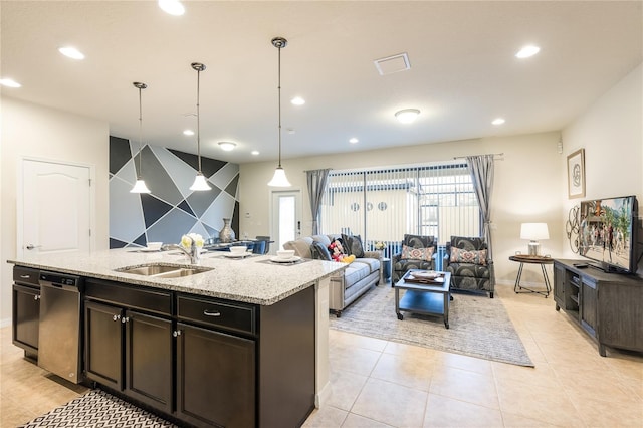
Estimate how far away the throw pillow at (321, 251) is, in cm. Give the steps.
Opposite edges: (311, 254), (330, 255)
Actual size ≈ 26.3 cm
Size in pixels = √((330 - 311)² + (255 - 254)²) = 19 px
Focal length ≈ 290 px
Depth = focal length · actual size / size in pixels = 290 · 26.3 / 19 = 401.4 cm
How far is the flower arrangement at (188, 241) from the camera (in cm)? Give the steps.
Opposite edges: (180, 241), (204, 241)
Actual size ≈ 20.1 cm
Size in pixels = 204 - 180 = 24 px
Depth = focal length · actual size / size in pixels = 290 · 20.1 / 24 = 242.9 cm
